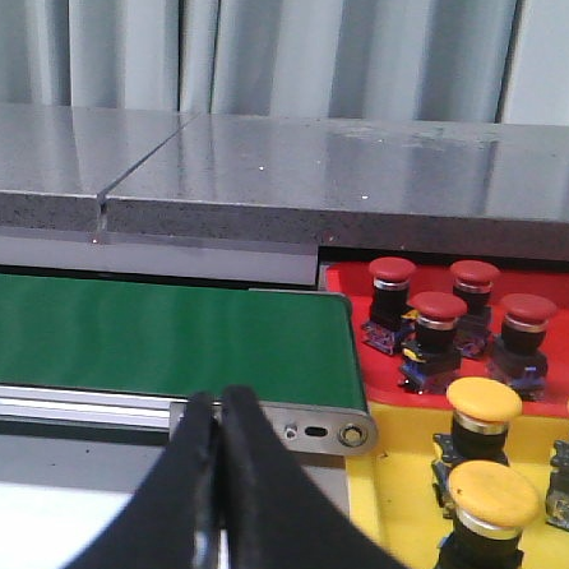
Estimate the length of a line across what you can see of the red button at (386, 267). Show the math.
True size ~ 3.5 cm
Opposite edges: (369, 265), (413, 272)
Size in the image = sqrt((413 - 369)**2 + (272 - 265)**2) = 45 px
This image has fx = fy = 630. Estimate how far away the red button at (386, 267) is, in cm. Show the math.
Distance from the camera = focal length * true size / size in the image = 630 * 3.5 / 45 = 49.0 cm
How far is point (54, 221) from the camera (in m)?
0.653
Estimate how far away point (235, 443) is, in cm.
9.1
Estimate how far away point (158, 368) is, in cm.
37.9
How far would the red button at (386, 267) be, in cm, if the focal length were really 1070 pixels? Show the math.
Distance from the camera = focal length * true size / size in the image = 1070 * 3.5 / 45 = 83.2 cm
